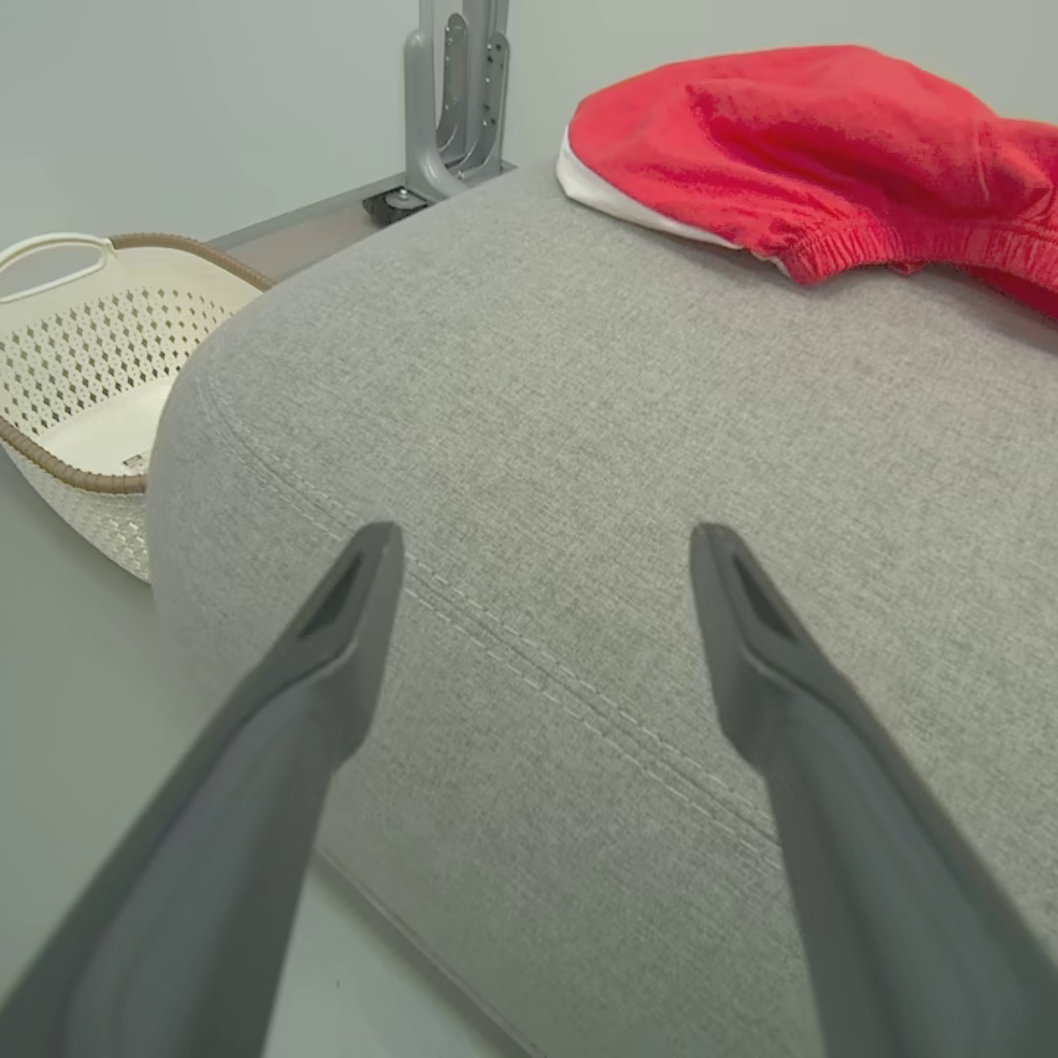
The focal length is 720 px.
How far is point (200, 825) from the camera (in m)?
0.062
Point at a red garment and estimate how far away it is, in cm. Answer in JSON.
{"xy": [813, 152], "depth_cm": 28.6}
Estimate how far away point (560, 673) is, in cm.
19.4
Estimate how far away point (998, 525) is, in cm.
21.0
